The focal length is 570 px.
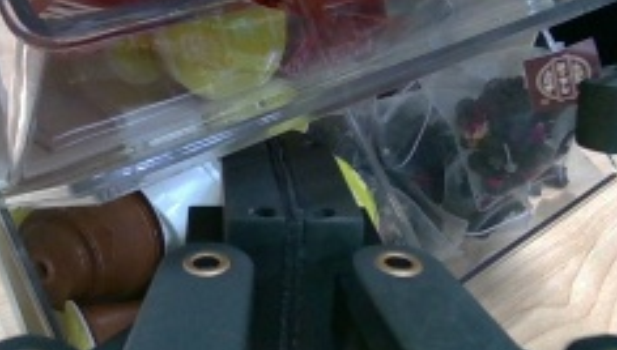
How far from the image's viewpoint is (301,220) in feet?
0.297

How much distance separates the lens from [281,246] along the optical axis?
0.090 m

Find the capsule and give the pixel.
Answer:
(90,252)

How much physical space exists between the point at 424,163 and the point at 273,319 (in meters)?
0.170

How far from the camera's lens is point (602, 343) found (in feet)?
0.219

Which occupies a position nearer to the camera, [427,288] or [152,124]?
[427,288]

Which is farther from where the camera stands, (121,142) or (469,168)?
(469,168)

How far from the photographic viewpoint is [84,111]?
0.479 ft

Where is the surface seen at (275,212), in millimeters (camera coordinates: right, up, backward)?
(-6, -6, -93)

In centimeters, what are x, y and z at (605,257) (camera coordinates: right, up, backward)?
(17.4, -4.9, -36.2)

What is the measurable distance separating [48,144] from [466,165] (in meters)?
0.172

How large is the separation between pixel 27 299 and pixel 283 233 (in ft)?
0.292

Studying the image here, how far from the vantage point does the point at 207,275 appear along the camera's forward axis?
0.076 meters

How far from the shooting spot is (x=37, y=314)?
0.459 feet

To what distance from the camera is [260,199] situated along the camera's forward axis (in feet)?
0.317

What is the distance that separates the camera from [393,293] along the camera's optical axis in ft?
0.243

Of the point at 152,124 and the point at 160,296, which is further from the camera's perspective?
the point at 152,124

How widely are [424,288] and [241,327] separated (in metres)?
0.025
